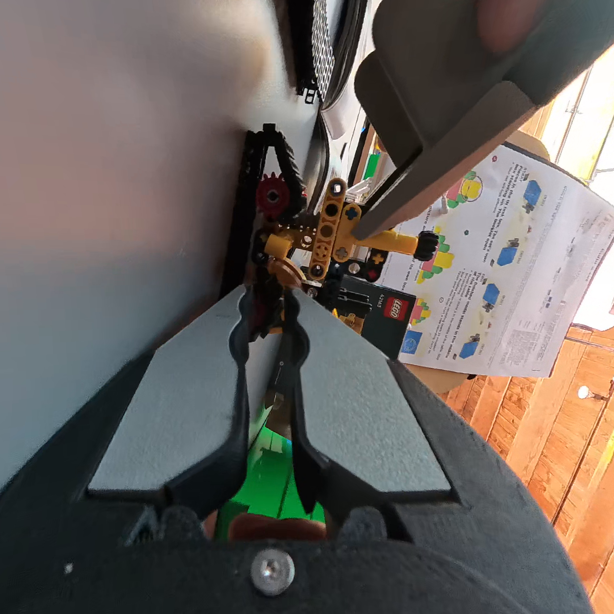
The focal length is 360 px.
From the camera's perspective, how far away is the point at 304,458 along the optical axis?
0.235ft

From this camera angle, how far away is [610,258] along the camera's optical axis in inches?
114.78

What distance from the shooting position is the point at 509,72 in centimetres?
11.9

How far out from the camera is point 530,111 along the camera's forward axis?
4.79 inches

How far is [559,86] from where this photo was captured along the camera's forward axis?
0.387 feet

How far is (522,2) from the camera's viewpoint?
11.5 cm

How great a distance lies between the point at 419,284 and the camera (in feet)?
1.54

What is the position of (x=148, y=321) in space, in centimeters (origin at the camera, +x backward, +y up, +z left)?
(-9.5, -0.5, 4.5)

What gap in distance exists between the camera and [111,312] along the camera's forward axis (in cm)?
7.8

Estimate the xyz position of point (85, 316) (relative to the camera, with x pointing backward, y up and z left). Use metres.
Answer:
(-0.069, -0.002, 0.046)

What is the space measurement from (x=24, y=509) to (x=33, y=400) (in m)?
0.02

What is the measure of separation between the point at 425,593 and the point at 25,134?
0.08 meters

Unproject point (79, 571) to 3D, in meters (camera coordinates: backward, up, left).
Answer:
(-0.044, -0.037, 0.031)

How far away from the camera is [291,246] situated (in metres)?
0.14
